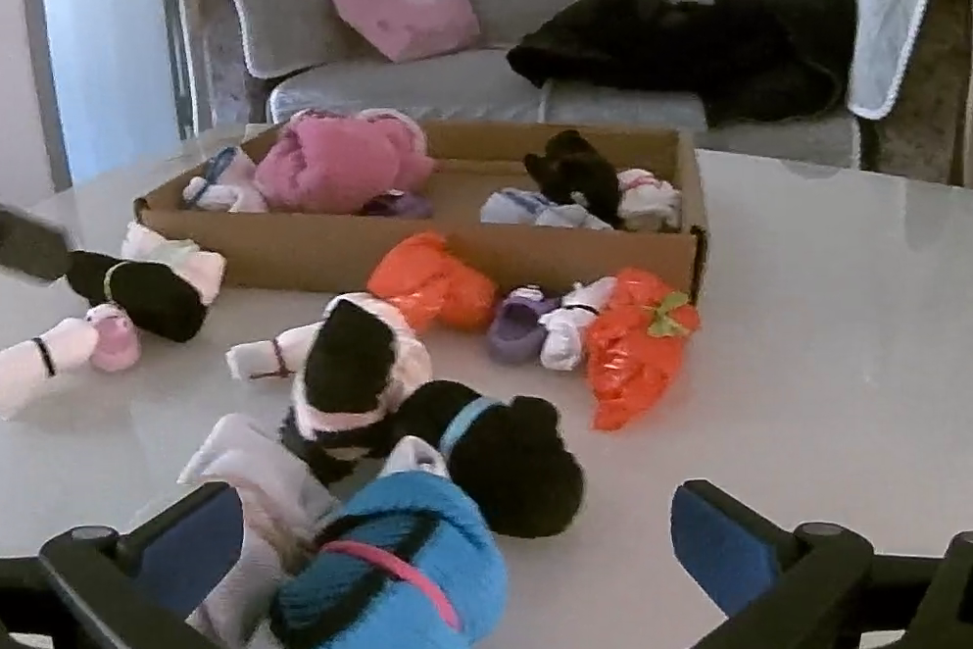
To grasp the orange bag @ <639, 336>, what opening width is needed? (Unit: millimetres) I'd estimate 38 millimetres.
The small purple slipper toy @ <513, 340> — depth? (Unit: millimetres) The depth is 323 millimetres.
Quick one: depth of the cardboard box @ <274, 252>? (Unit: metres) I'd say 0.387 metres.
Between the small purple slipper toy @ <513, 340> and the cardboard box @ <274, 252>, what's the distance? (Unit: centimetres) They're about 14.6 centimetres apart.
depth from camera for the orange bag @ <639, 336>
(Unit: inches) The depth is 11.1 inches.
